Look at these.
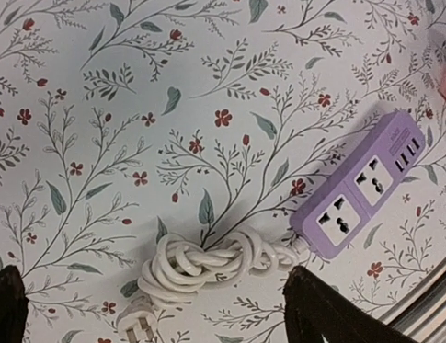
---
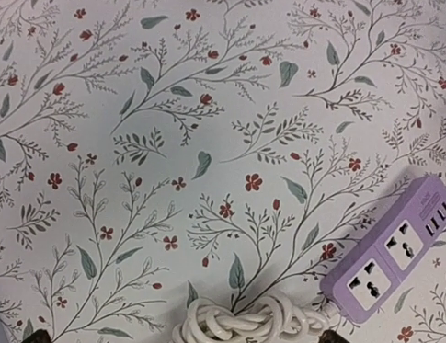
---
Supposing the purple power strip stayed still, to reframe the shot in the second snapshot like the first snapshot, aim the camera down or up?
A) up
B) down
B) down
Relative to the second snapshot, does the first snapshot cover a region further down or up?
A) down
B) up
A) down
